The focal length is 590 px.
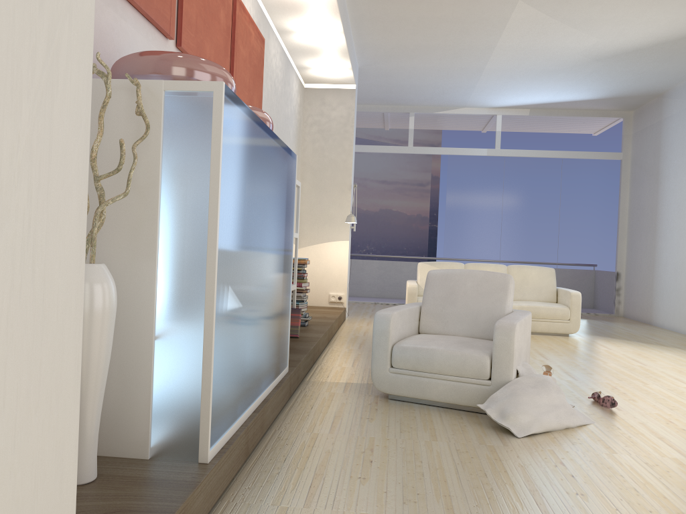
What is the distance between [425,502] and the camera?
90.9 inches

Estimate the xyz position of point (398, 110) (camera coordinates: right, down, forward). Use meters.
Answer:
(1.00, -2.63, 10.67)

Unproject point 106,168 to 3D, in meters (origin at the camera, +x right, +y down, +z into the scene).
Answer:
(-0.87, -0.32, 2.19)

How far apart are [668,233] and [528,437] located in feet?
22.6

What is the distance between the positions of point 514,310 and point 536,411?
1131 millimetres

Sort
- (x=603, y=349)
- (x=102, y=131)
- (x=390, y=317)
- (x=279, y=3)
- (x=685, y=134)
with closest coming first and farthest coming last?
(x=102, y=131) < (x=390, y=317) < (x=279, y=3) < (x=603, y=349) < (x=685, y=134)

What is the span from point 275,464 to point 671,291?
7.83 metres

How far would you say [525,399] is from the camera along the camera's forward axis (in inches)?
132

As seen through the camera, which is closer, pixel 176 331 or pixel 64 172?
pixel 64 172

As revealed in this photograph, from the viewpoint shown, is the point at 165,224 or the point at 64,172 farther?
the point at 165,224

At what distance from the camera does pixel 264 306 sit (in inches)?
119

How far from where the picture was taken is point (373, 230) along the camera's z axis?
1651 centimetres

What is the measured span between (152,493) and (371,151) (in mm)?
9291

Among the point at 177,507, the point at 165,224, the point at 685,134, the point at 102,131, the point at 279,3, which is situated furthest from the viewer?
the point at 685,134

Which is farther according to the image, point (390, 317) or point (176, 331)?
point (390, 317)

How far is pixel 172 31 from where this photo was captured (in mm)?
3319

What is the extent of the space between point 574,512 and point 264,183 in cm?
195

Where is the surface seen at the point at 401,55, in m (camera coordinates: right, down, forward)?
(0.78, -2.69, 7.93)

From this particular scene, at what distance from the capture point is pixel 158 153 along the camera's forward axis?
2.17 metres

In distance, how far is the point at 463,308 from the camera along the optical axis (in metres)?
4.23

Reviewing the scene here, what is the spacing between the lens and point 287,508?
2.20 metres

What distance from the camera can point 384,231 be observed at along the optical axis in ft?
54.9

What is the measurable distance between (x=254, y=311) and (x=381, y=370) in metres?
1.35
